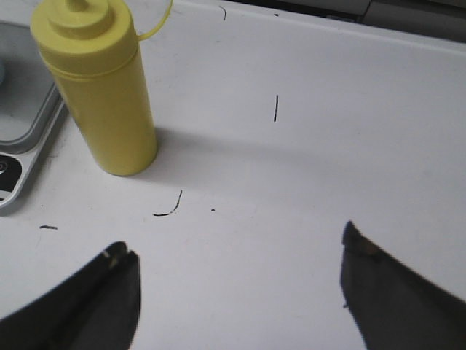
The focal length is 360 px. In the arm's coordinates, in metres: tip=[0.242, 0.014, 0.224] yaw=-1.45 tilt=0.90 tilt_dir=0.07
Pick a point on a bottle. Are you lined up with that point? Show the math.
Bottle: pixel (86, 39)
Spot straight below the gripper: (224, 336)
Error right in the picture ≈ -0.085 m
Error up in the picture ≈ 0.144 m
Picture right, in the arm's axes = (cos(yaw), sin(yaw)) = (cos(-1.45), sin(-1.45)) = (0.121, -0.993)
Picture up, in the arm's axes = (-sin(yaw), cos(yaw)) = (0.993, 0.121)
Move = error right · picture right + error up · picture up = -0.085 · (0.121, -0.993) + 0.144 · (0.993, 0.121) = (0.133, 0.102) m
New position = tip + move = (0.242, 0.014) + (0.133, 0.102) = (0.375, 0.116) m
Length of the move = √(0.133² + 0.102²) = 0.168 m
Lined up (within 0.02 m)? 0.168 ≥ 0.02, so no
